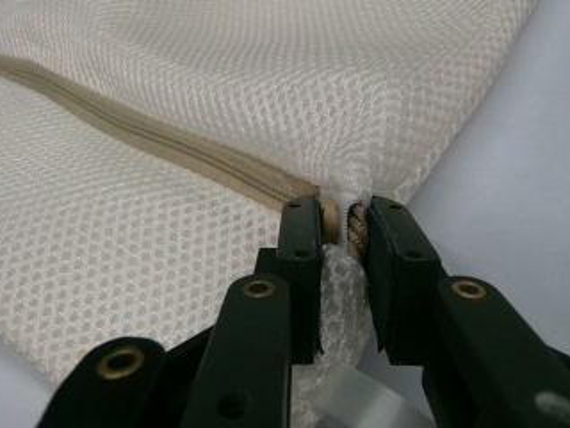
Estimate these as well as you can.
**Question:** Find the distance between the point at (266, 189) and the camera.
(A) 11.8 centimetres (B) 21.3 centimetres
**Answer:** A

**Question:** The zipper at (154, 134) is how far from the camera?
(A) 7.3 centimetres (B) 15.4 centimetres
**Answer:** B

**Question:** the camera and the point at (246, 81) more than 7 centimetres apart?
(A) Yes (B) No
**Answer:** A

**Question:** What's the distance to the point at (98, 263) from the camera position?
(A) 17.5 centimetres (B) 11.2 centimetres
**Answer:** B

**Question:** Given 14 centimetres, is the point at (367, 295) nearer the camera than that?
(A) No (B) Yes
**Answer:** B

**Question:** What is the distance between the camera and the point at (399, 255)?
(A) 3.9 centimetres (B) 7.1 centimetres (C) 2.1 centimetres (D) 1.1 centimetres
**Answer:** B

